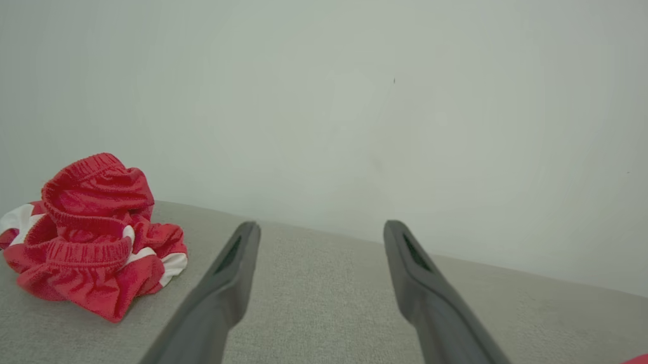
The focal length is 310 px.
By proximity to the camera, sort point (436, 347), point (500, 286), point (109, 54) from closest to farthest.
point (436, 347)
point (500, 286)
point (109, 54)

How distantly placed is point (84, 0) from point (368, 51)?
1.692ft

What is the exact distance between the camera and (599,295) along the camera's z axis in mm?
495

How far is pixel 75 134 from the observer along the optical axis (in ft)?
1.99

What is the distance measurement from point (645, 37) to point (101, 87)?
3.447ft

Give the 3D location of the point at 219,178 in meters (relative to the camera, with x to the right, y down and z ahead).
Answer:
(-0.220, -0.007, 0.650)

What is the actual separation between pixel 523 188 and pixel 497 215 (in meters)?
0.08

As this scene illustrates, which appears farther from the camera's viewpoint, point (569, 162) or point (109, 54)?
point (569, 162)

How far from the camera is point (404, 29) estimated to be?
56.9 centimetres

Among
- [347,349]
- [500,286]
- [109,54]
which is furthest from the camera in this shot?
[109,54]

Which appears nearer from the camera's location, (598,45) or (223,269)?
(223,269)

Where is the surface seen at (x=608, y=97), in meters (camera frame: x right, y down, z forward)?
(0.568, -0.169, 0.626)

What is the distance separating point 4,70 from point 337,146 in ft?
2.20

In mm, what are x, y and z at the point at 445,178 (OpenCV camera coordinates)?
(256, -7, 671)

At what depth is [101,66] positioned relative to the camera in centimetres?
56.6

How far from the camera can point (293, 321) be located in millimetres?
276

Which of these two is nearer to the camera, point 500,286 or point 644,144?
point 500,286

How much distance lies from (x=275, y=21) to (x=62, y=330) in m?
0.53

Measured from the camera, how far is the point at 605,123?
0.64 metres

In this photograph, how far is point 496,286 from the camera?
429mm

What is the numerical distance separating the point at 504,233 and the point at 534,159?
6.97 inches

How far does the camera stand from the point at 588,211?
2.343 ft

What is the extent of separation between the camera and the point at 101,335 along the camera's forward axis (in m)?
0.22
